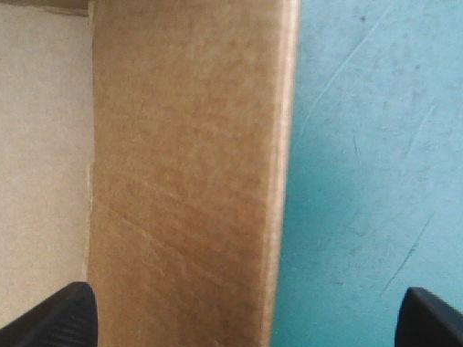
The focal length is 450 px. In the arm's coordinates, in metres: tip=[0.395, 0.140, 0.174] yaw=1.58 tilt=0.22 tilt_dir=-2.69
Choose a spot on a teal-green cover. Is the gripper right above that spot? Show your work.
Teal-green cover: pixel (411, 187)
Where the gripper would land: (247, 316)
Offset right in the image ≈ 0.065 m
Offset up in the image ≈ 0.024 m
Image right, in the arm's axes = (cos(yaw), sin(yaw)) = (cos(1.58), sin(1.58)) = (-0.009, 1.000)
Image up, in the arm's axes = (-sin(yaw), cos(yaw)) = (-1.000, -0.009)
Move = offset right × image right + offset up × image up = 0.065 × (-0.009, 1.000) + 0.024 × (-1.000, -0.009) = (-0.025, 0.065) m
New position = tip + move = (0.395, 0.140) + (-0.025, 0.065) = (0.370, 0.205) m
Length of the move = √((-0.025)² + 0.065²) = 0.070 m
Lined up (within 0.02 m)? 0.070 ≥ 0.02, so no
